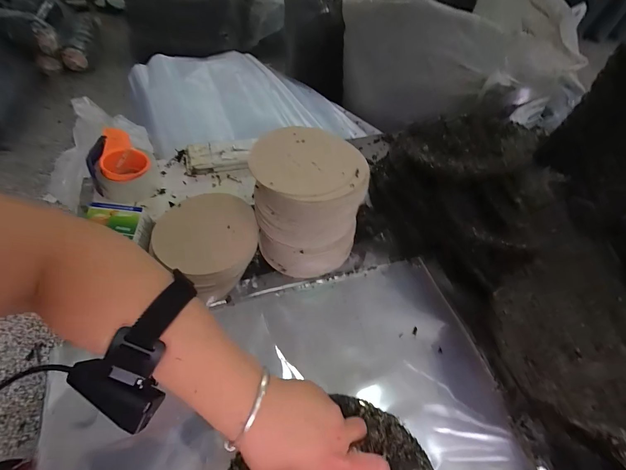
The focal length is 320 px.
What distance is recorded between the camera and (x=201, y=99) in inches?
40.55

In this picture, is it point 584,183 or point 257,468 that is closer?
point 257,468

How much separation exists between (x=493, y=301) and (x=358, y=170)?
245 millimetres

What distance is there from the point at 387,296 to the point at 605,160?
45.9 centimetres

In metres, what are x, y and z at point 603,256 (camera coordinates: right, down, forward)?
(0.400, 0.029, 0.446)

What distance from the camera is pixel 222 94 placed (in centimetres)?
100.8

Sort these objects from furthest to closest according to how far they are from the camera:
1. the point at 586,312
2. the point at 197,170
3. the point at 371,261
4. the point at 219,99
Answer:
the point at 219,99 > the point at 197,170 > the point at 371,261 > the point at 586,312

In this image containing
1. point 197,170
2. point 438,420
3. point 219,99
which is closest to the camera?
point 438,420

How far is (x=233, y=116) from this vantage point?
40.39 inches

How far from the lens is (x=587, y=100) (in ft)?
1.98

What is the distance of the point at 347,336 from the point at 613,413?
1.001 ft

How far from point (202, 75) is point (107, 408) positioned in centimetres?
98.6

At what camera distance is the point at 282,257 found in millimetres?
512

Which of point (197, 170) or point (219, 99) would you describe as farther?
point (219, 99)

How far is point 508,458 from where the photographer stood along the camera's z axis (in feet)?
1.33

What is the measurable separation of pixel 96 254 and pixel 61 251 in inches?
0.77

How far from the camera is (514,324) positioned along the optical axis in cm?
38.7

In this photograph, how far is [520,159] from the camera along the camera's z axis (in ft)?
1.54

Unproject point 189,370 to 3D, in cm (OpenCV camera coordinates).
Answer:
(-9.1, 10.0, 23.9)

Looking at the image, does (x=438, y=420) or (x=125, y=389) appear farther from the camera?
(x=438, y=420)

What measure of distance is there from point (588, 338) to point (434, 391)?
19.6 centimetres

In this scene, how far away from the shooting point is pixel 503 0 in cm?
101.6

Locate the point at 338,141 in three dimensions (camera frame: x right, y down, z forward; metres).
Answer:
(0.040, -0.147, 0.511)
